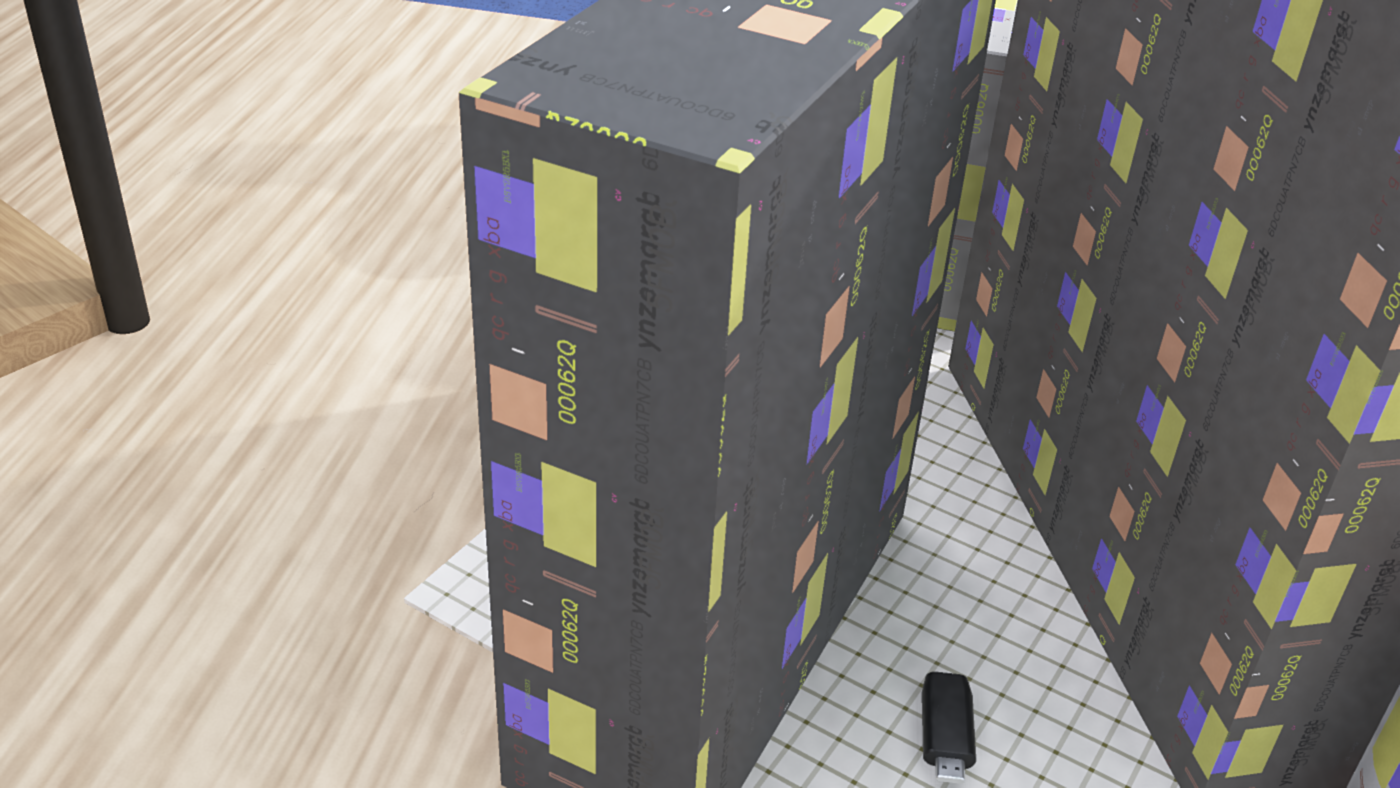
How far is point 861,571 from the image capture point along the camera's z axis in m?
0.459

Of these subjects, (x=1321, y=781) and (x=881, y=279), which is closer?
(x=881, y=279)

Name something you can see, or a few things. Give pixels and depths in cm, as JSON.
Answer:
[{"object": "plug", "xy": [948, 725], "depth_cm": 41.5}]

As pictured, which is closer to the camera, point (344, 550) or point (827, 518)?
point (827, 518)

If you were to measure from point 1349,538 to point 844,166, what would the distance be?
15.3 centimetres

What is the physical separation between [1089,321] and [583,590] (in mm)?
195

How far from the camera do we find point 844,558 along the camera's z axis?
43.0cm

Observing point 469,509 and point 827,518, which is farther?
point 469,509

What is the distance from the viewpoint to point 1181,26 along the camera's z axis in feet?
1.230

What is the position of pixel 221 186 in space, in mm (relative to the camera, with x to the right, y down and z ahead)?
(-221, -96, 657)

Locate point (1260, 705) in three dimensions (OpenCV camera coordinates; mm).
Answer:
(148, 82, 376)

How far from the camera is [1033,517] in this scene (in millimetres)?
496

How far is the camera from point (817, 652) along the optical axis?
437mm

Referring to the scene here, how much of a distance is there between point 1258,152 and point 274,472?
337mm

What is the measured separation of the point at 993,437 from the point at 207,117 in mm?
427

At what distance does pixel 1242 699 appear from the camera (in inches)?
14.66

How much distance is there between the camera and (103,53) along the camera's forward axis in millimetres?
762

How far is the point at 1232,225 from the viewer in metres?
0.359
